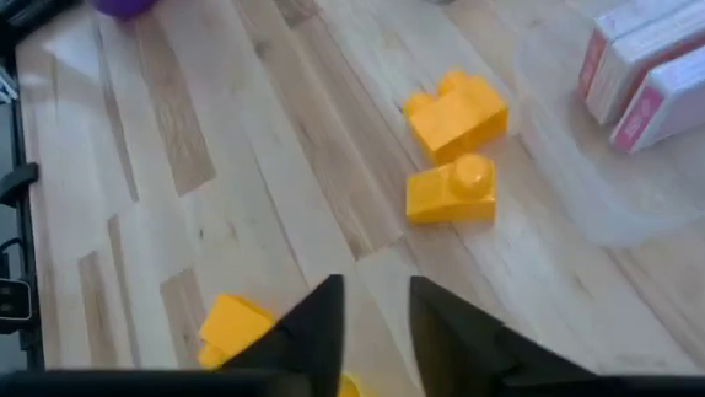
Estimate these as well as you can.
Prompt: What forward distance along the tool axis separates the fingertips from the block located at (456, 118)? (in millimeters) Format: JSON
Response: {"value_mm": 211}

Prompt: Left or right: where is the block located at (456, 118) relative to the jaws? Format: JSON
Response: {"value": "right"}

